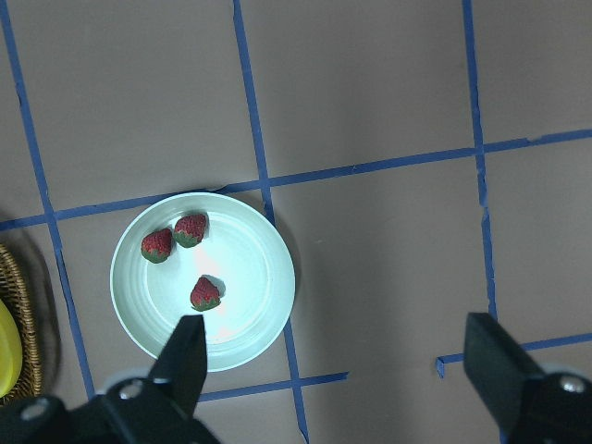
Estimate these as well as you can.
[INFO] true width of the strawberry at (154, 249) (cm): 3.0
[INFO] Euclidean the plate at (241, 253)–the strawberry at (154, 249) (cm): 9.2
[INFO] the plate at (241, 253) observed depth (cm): 48.2
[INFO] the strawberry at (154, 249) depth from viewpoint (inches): 17.8
